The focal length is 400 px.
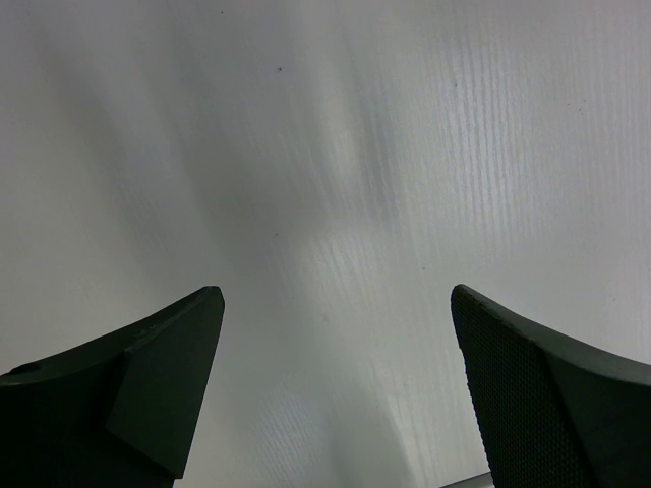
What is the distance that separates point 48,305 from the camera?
0.686 ft

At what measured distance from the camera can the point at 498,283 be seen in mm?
236

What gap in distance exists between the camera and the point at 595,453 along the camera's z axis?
6.6 cm

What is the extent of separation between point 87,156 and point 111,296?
0.074 metres

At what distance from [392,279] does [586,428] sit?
0.160m

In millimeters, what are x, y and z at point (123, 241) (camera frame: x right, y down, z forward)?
(-106, -2, 202)

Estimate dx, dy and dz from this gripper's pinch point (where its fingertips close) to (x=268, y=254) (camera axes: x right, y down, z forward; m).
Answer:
(-0.035, -0.014, 0.064)

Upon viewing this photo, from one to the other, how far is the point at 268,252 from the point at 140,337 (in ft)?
0.394

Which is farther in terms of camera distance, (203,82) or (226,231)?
(226,231)

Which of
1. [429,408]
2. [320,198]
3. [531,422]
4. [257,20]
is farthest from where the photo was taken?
[429,408]

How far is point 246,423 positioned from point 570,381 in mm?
221

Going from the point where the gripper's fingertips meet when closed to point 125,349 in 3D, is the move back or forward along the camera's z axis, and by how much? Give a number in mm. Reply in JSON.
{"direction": "back", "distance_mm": 63}

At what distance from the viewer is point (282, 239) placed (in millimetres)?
211

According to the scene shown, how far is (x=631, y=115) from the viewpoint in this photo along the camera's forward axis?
210 mm

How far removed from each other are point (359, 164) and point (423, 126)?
3.7 cm

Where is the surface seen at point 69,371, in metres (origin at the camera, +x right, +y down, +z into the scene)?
(-0.047, 0.023, 0.071)

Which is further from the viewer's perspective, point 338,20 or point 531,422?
point 338,20

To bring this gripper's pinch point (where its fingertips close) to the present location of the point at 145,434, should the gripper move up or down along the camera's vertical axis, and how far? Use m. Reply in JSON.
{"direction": "down", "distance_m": 0.025}

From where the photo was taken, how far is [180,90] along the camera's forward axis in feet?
0.597

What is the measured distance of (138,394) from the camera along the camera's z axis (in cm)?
8.9

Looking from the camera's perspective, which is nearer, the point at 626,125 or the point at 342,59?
the point at 342,59

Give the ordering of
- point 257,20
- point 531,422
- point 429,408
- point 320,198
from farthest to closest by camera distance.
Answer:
1. point 429,408
2. point 320,198
3. point 257,20
4. point 531,422

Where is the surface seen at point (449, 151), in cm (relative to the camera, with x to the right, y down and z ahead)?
(6.1, -4.8, 20.6)

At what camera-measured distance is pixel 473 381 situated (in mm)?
125

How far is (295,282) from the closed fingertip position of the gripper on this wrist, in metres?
0.074

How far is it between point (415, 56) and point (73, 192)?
0.583ft

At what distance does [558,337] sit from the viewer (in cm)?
9.2
